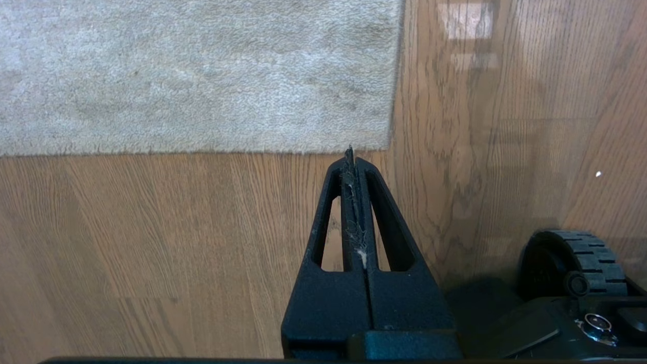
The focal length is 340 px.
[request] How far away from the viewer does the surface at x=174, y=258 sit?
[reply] About 57.5 cm from the camera.
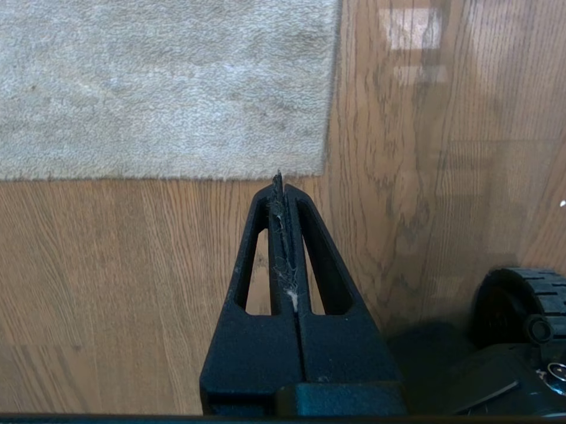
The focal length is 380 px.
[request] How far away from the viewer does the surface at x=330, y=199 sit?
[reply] About 50.6 cm from the camera.
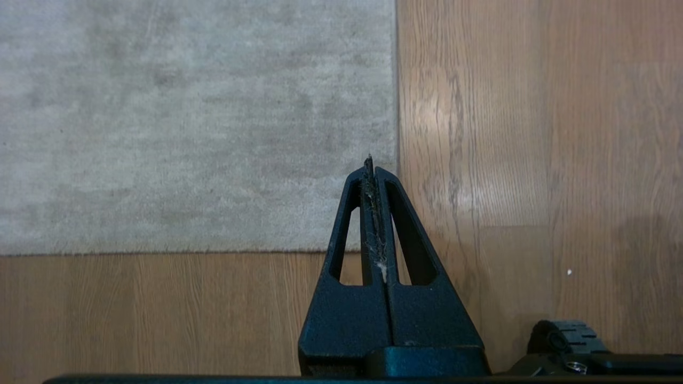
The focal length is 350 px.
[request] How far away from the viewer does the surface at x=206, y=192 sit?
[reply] About 64.4 cm from the camera.
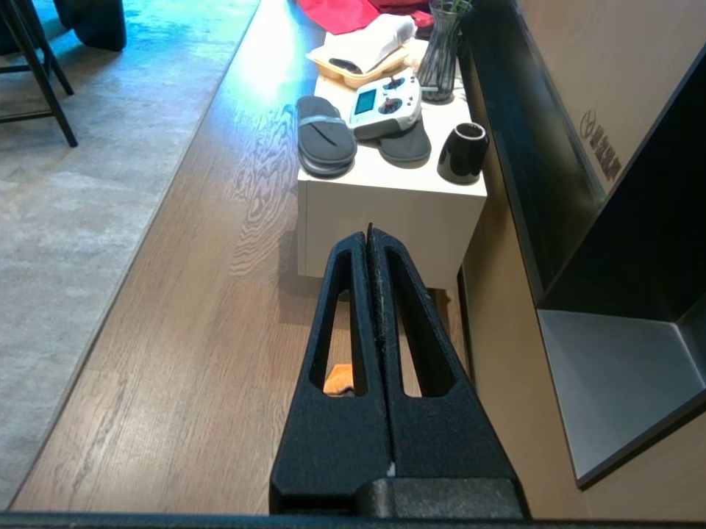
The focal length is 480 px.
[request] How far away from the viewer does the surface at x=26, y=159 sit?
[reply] About 151.6 cm from the camera.
